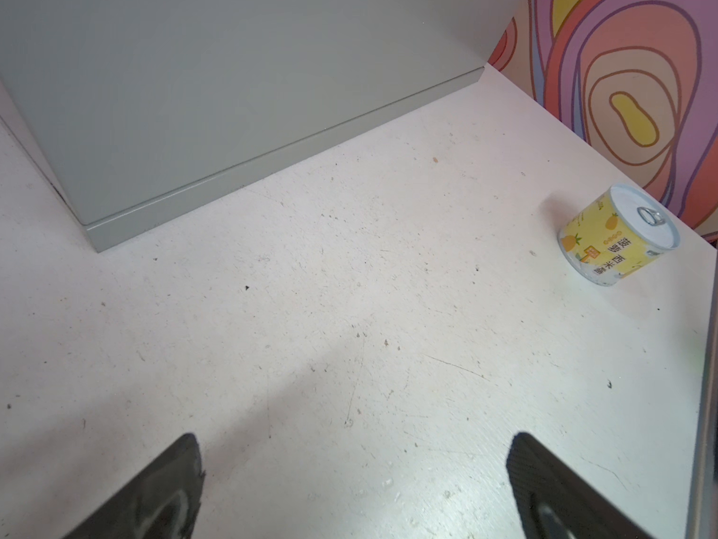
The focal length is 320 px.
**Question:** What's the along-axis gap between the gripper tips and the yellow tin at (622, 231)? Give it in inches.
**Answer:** 8.1 in.

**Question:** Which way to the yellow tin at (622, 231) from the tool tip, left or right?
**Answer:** Right.

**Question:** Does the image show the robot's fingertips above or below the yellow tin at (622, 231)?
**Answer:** Below.

